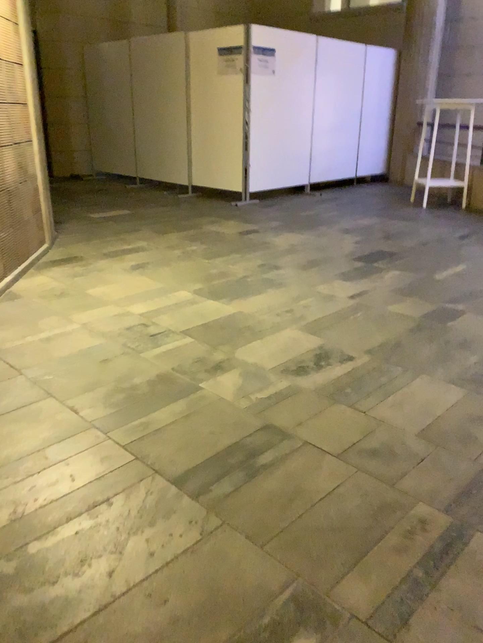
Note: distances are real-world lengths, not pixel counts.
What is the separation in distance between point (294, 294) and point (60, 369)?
1567 millimetres

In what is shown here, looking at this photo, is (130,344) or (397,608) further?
(130,344)

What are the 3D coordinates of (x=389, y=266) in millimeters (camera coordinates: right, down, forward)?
(1110, -359, 3967)

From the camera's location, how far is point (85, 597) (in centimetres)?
121

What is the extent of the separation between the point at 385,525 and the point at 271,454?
437 mm

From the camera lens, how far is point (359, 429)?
1.89 m

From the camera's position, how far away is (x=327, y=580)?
49.8 inches

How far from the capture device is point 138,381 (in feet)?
7.22

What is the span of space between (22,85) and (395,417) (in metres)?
2.92

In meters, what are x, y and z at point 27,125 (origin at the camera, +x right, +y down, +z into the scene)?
(-1.36, -1.21, 3.41)

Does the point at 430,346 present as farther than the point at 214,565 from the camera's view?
Yes

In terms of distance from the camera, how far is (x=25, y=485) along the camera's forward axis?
1.58 meters

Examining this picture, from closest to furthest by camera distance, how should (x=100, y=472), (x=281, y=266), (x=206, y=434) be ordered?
(x=100, y=472)
(x=206, y=434)
(x=281, y=266)

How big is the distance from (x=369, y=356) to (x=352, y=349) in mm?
111

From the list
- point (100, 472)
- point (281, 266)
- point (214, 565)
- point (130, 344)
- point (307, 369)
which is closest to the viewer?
point (214, 565)

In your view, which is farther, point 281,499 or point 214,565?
point 281,499

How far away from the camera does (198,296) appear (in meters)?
3.26

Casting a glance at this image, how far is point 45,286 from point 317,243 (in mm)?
2304

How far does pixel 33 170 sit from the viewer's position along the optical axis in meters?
3.56

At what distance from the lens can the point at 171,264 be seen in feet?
12.9

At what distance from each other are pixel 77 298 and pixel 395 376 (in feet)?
6.21

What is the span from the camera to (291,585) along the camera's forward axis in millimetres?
1249

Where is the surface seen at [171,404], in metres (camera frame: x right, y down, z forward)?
(-0.26, 0.34, 2.04)
